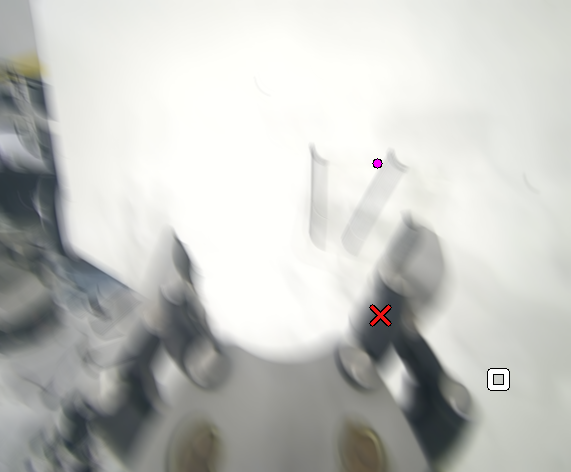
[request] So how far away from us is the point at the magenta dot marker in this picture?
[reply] Approx. 18 centimeters
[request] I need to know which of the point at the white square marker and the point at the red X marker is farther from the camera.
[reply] The point at the white square marker
